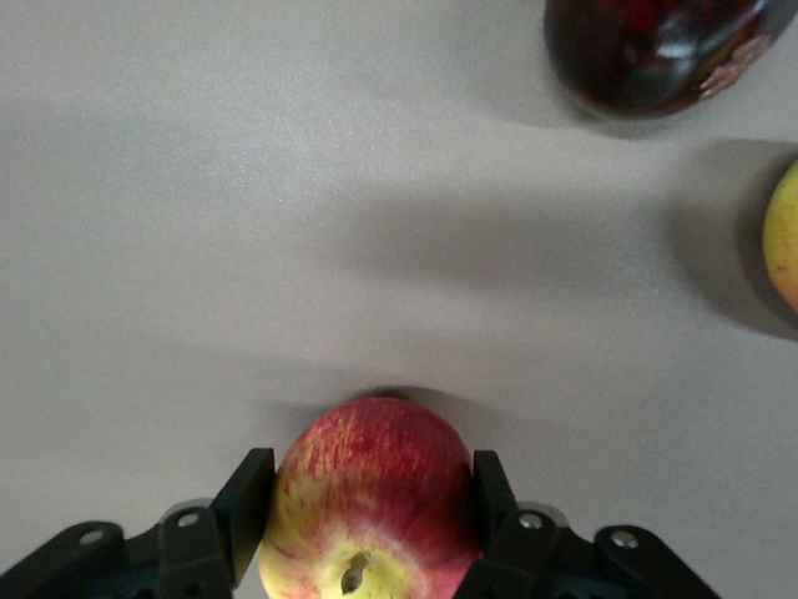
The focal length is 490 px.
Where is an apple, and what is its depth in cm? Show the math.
Position in the image: (372, 518)
Opposite edges: (272, 497), (471, 497)
Span in pixels = 471 - 272 = 199 px
Physical span ≈ 5.6 cm
Distance from the camera = focal length * physical span / span in pixels = 490 * 5.6 / 199 = 13.8 cm
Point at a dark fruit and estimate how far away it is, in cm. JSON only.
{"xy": [632, 59], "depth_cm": 11.7}
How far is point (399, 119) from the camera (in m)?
0.17
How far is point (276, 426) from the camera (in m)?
0.20
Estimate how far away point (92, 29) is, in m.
0.17
